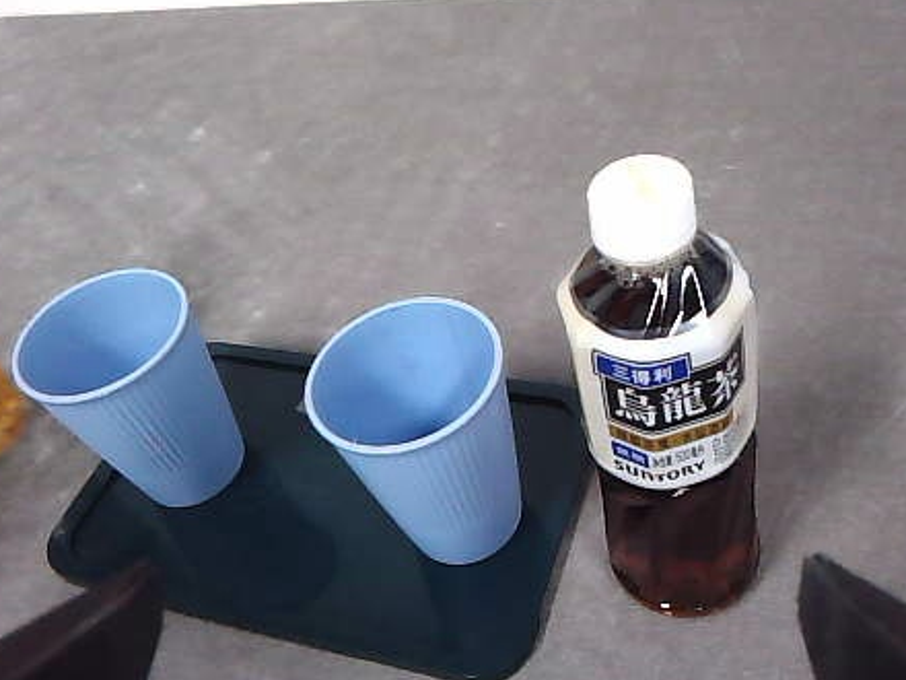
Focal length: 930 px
Q1. Poking the cups so it moves away from the image's vertical centre line: left or right side?
A1. Right.

Q2. Suppose the photo fades out column by column, beginning on the right. Is the cups gone before the middle of the picture?
A2. No.

